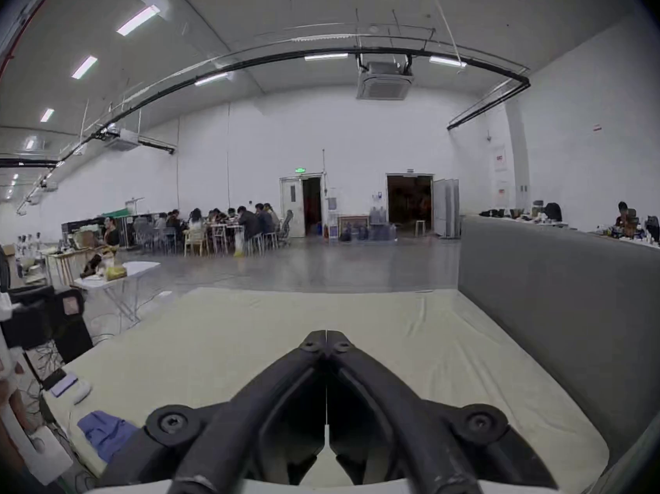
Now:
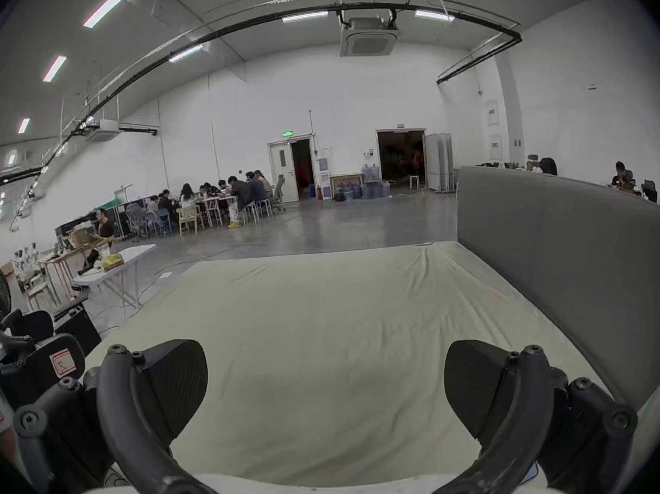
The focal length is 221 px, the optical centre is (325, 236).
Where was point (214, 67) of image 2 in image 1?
[236, 95]
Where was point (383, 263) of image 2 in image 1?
[382, 308]
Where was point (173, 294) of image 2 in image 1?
[172, 314]
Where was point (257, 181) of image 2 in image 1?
[266, 213]
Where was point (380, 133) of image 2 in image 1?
[390, 176]
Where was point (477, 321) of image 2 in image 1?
[470, 370]
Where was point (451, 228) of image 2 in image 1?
[453, 275]
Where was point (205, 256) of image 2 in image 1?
[206, 280]
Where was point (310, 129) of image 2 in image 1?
[322, 168]
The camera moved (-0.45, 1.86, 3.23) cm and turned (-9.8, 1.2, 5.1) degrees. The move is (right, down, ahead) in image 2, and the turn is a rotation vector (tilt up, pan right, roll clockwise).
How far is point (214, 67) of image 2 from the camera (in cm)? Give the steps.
In image 1: (236, 95)
Lens distortion: too large to triangulate
Depth ≈ 546.2 cm
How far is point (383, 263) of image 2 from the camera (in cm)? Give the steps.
In image 1: (382, 308)
Lens distortion: small
Without the rotation = (382, 308) rotated by (9.8, -1.2, -5.1) degrees = (379, 263)
Disparity in x = 379 - 383 = -4 px, too small to triangulate
Depth ≈ 122.5 cm
